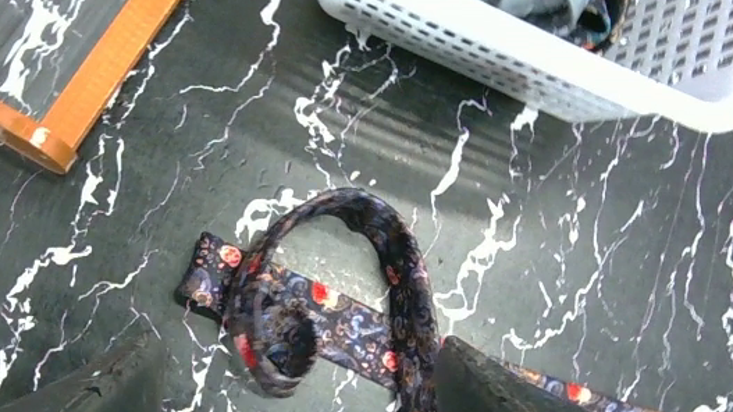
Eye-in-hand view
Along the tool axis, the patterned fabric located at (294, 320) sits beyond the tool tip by 11.1 centimeters.
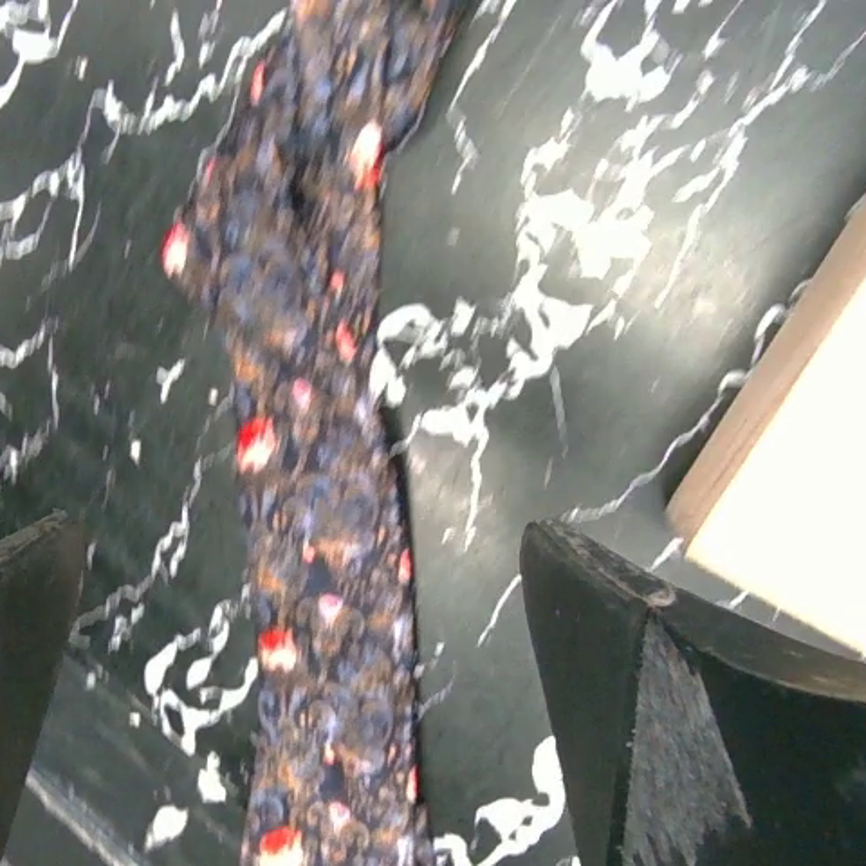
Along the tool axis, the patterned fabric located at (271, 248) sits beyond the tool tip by 16.3 centimeters.
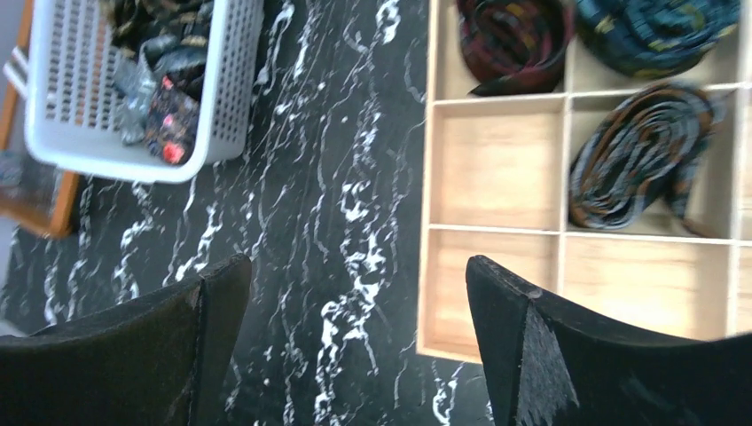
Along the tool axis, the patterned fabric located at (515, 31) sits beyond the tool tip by 22.1 centimeters.
